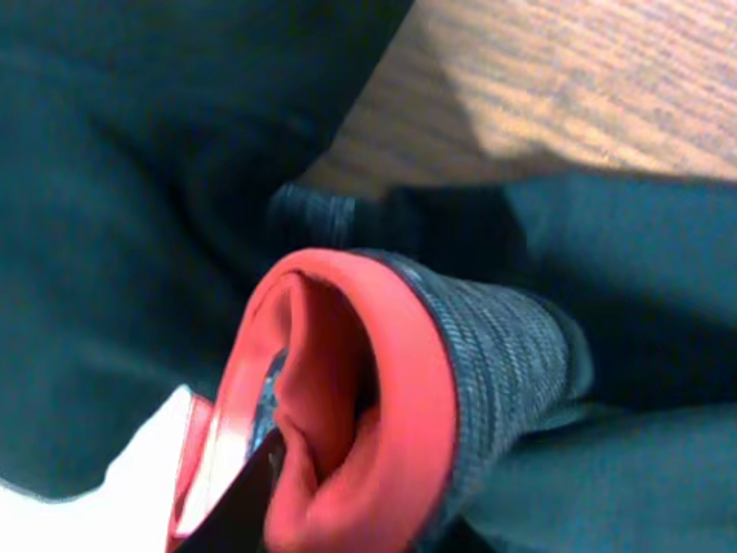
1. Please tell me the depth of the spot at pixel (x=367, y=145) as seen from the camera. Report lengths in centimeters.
19.5 cm
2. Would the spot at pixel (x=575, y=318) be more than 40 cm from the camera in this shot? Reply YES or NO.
NO
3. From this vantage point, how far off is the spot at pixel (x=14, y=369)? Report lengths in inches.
4.7 in
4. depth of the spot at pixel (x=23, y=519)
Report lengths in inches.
7.1 in
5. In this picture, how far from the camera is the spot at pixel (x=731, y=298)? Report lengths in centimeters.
23.3 cm
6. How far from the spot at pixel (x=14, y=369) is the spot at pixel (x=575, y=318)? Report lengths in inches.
8.1 in
